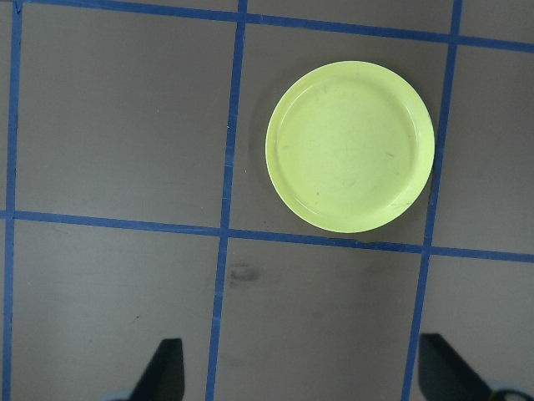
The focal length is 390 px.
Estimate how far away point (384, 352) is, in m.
0.467
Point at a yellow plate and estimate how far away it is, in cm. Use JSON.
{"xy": [349, 144], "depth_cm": 43.4}
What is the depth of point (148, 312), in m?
0.455
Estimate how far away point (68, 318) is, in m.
0.453
